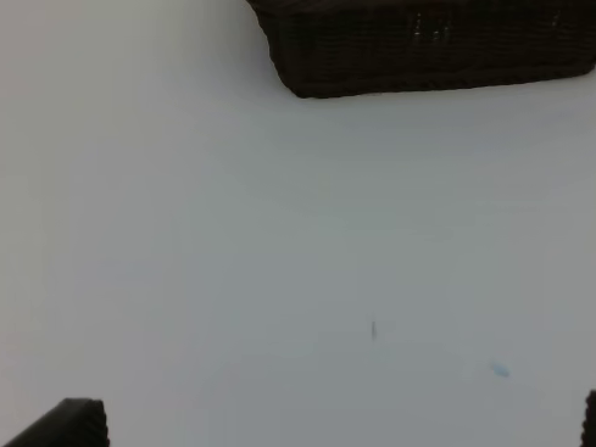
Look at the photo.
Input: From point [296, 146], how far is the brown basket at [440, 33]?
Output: About 87 mm, straight-line.
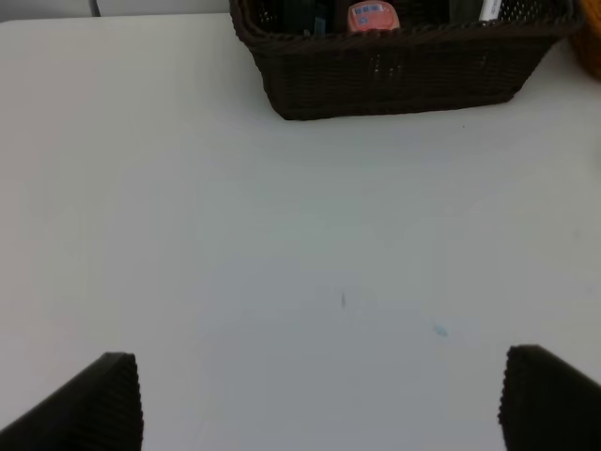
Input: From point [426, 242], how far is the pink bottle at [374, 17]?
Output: About 159 mm, straight-line.
